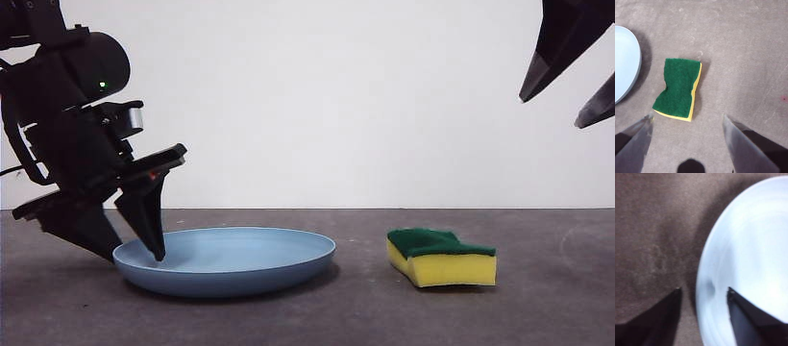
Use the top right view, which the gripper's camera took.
Q: Do we move right or left to line up with the cloth at pixel [677, 88]?
A: Left!
Q: Ignoring left-right and up-down, how far ahead of the fingers along the approach axis is the cloth at pixel [677, 88]? Report lengths in inches. No need to be exact.
A: Still 6 in.
